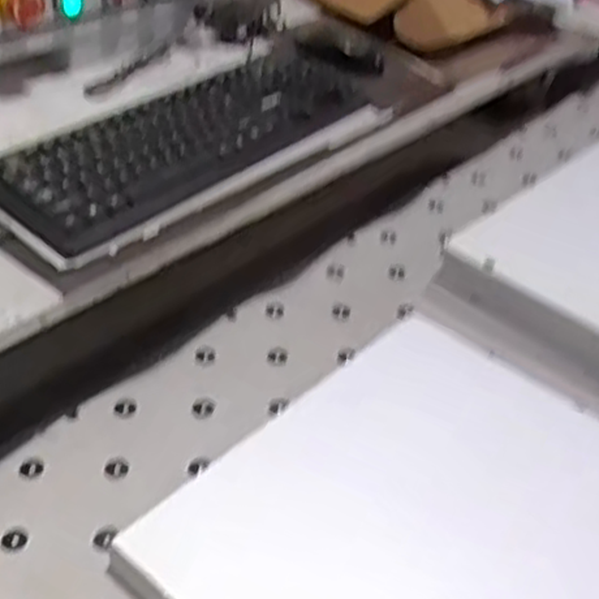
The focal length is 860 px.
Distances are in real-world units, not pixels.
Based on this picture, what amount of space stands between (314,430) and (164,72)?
450 mm

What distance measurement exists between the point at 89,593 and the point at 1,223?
0.316 m

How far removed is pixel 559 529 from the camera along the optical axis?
0.764 m

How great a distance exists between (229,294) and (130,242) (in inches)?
27.48

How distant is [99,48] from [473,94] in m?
0.469

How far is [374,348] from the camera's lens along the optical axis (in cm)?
79.5

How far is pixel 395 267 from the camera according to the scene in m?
0.978

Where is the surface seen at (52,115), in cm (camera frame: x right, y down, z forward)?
(-24.6, -18.4, 85.5)

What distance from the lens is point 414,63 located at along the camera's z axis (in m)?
1.083

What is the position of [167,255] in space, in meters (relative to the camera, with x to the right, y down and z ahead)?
(-0.120, -0.040, 0.782)

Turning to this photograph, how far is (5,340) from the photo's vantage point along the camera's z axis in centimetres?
67.8

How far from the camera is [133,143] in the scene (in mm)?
809

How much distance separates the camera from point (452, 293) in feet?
2.950

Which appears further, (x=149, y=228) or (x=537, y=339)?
(x=537, y=339)

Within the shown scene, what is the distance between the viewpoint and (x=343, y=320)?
0.905m

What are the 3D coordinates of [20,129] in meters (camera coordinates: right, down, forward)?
(-0.272, -0.166, 0.836)

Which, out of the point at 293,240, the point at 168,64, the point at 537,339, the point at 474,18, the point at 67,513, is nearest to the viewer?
the point at 67,513

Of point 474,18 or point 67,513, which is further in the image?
point 474,18

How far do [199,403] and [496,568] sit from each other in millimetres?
306

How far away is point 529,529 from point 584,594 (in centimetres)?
7.0

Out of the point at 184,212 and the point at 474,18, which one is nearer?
the point at 184,212

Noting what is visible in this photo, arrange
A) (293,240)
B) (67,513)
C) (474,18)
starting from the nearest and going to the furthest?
(67,513) < (474,18) < (293,240)

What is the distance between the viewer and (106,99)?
2.942 ft
